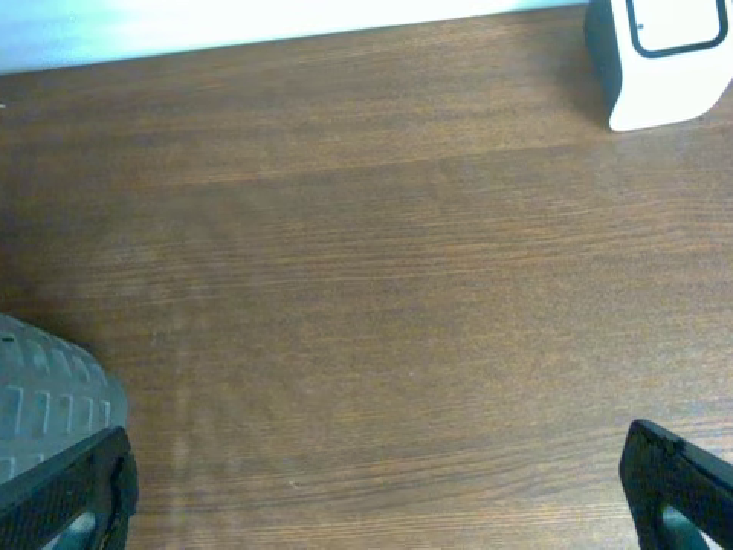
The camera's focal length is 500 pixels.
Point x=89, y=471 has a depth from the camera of 3 in.
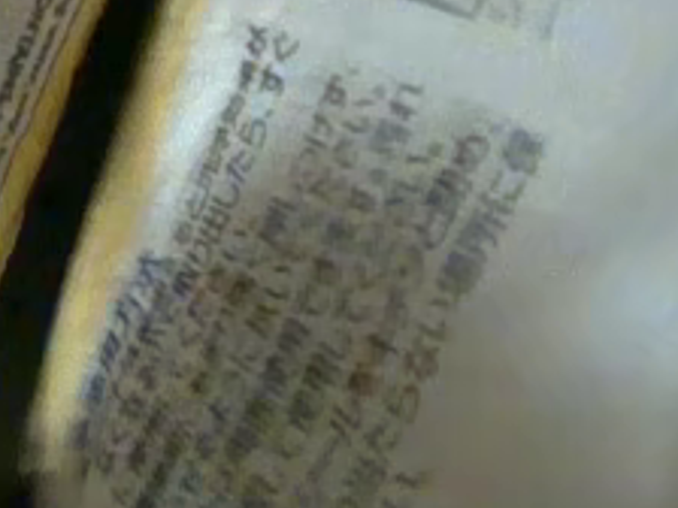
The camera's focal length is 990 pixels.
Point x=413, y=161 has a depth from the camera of 3 in.
